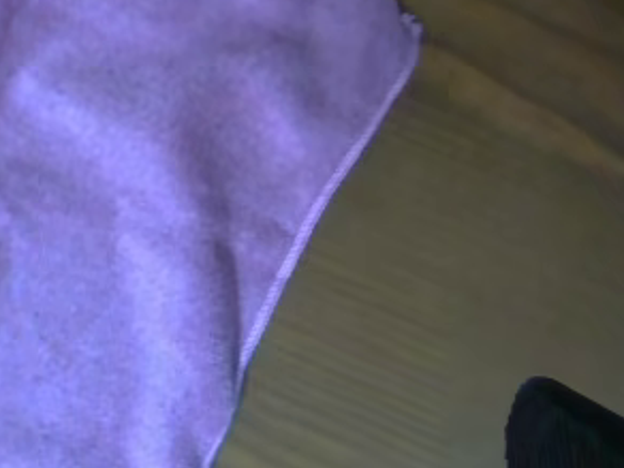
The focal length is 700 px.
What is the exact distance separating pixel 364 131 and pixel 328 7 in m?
0.051

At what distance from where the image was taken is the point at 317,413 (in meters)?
0.308

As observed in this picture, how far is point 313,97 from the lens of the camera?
27.9 centimetres

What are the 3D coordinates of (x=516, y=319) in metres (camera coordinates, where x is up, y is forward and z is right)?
(-0.035, 0.320, 0.083)

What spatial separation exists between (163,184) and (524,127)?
0.150 metres

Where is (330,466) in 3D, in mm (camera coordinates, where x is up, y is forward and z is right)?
(-99, 314, 6)

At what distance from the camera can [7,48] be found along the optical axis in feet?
0.805

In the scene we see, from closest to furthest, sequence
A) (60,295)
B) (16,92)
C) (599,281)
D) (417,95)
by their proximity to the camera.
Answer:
(16,92), (60,295), (417,95), (599,281)

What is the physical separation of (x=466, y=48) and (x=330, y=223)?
0.294ft

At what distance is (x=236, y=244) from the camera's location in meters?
0.282

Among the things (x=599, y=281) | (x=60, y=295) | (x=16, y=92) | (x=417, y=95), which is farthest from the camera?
(x=599, y=281)

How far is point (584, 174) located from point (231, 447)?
7.36 inches

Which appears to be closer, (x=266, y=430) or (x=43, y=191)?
(x=43, y=191)

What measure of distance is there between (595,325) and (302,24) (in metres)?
0.180

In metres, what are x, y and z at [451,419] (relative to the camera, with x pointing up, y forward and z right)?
(-0.079, 0.323, 0.057)

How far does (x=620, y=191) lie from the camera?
0.320 metres

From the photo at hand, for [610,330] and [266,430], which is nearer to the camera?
[266,430]

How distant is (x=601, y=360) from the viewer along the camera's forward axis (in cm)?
33.3

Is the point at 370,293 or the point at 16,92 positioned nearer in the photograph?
the point at 16,92

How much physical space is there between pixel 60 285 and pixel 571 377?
22.2cm

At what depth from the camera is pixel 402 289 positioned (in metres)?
0.306

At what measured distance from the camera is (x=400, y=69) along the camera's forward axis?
11.23 inches

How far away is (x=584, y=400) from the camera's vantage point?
0.094 metres
